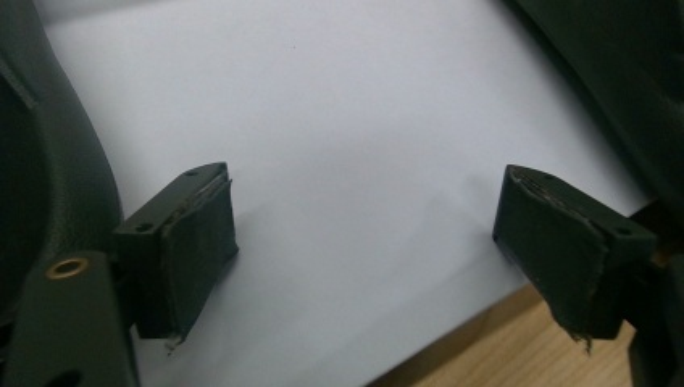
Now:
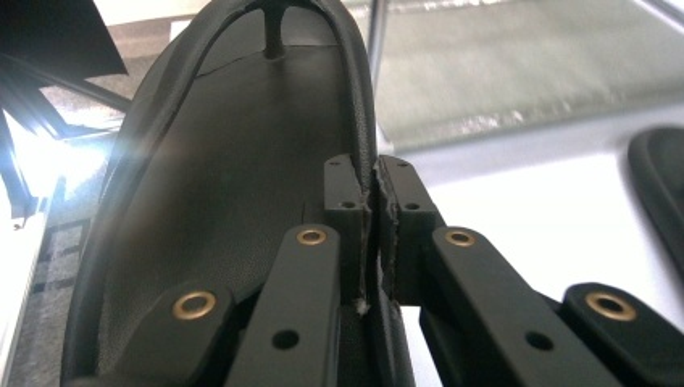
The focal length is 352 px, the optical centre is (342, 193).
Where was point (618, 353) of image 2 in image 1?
on the gripper
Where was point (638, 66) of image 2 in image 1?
out of view
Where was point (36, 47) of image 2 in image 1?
out of view
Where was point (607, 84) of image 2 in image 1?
out of view
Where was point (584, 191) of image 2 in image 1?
out of view
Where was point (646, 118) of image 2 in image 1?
out of view
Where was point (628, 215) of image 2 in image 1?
out of view
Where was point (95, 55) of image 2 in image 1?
out of view
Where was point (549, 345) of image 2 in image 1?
on the gripper
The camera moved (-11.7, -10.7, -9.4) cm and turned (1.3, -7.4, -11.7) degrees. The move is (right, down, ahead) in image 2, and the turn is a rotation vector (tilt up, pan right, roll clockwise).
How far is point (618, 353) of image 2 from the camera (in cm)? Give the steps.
In image 1: it moves with the camera, so can't triangulate
Depth by eye ≈ 5.1 cm
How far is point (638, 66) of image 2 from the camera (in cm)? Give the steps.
In image 1: out of view, so can't triangulate
Depth by eye ≈ 38.8 cm
